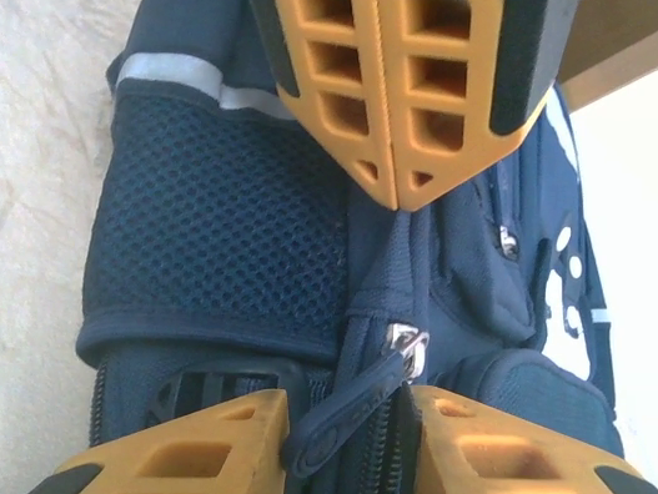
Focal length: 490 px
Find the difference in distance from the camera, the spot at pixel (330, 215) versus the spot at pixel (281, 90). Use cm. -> 2.5cm.
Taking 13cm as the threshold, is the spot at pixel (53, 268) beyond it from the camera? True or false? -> True.
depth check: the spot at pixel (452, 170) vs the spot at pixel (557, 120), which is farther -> The spot at pixel (557, 120).
